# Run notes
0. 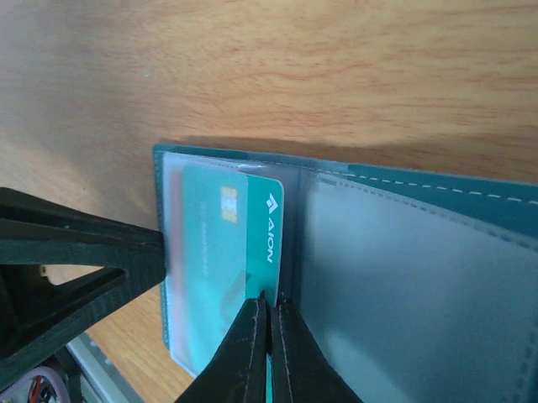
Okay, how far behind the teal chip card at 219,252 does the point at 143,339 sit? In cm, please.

8.6 cm

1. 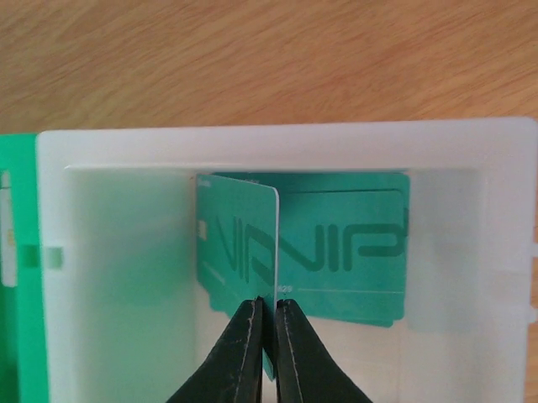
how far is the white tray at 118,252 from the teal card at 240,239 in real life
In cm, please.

4.2 cm

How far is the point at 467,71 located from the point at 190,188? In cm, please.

13.3 cm

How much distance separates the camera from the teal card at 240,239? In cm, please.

12.4 cm

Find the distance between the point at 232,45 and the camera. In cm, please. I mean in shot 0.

11.2 cm

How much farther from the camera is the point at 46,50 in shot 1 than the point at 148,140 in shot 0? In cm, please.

2.5 cm

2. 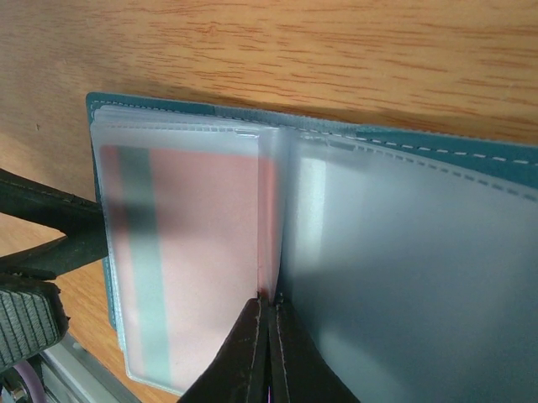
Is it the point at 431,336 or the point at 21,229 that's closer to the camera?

The point at 431,336

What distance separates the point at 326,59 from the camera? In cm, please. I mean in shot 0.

9.0 cm

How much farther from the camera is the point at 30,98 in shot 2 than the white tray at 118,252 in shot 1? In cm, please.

4.9 cm

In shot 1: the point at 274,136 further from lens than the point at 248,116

No

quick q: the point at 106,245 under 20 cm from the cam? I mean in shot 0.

Yes

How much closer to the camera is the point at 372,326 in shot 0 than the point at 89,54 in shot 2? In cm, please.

3.6 cm

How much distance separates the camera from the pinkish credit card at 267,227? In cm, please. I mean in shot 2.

8.4 cm

